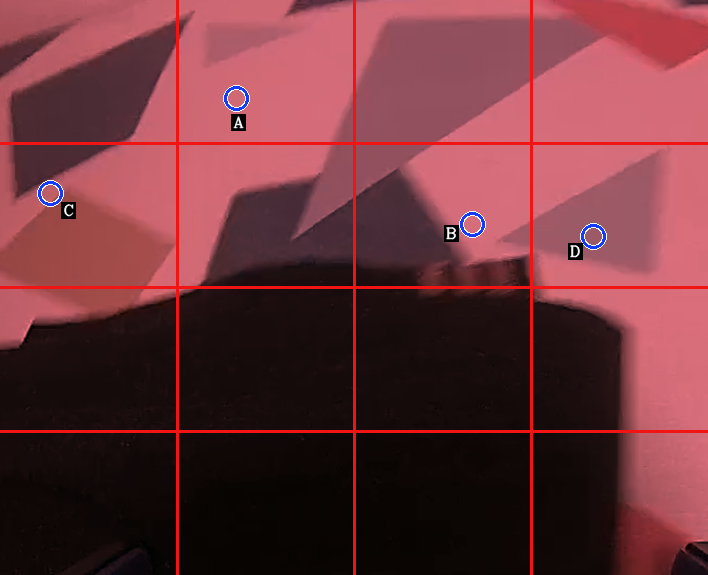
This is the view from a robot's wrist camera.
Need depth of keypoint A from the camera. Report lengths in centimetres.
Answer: 35 centimeters
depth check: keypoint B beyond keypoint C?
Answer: no
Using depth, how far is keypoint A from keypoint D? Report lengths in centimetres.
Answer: 18 centimeters
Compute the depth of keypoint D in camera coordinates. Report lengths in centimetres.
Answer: 23 centimeters
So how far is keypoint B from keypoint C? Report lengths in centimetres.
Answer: 18 centimeters
